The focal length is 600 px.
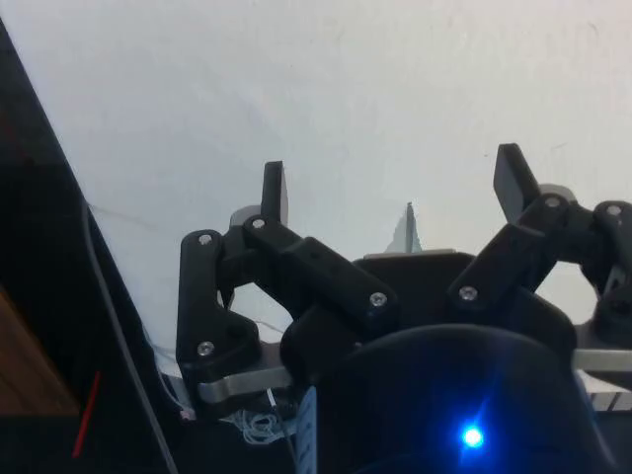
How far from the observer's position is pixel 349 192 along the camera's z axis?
69.8 cm

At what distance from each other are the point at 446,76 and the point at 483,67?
3.5cm

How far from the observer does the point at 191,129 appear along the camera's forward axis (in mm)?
638

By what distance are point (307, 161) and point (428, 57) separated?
171 mm

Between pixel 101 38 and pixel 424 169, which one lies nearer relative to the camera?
pixel 101 38

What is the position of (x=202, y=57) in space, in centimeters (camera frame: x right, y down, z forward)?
(-11.0, -18.1, 57.7)

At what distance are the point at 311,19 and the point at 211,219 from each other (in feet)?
0.93

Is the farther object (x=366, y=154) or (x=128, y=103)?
(x=366, y=154)

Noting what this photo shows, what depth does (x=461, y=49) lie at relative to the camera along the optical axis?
0.57m

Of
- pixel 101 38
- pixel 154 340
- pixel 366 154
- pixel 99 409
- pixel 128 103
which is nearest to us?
pixel 101 38

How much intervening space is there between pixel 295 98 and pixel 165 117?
138mm

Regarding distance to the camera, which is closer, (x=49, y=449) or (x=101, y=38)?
(x=101, y=38)

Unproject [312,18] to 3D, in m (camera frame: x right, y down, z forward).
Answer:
(-0.005, -0.208, 0.547)

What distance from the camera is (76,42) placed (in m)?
0.57

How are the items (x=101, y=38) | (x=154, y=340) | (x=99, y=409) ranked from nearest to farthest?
1. (x=101, y=38)
2. (x=154, y=340)
3. (x=99, y=409)

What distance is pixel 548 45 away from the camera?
56.4cm

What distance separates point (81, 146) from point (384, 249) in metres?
0.38

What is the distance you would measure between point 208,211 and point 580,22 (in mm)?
439

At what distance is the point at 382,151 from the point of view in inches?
25.79

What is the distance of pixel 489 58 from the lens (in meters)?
0.57

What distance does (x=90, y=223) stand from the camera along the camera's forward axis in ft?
2.44

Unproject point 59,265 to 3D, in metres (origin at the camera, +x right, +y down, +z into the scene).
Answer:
(-0.416, 0.028, 0.974)

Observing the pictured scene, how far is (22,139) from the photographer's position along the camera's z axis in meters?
0.89
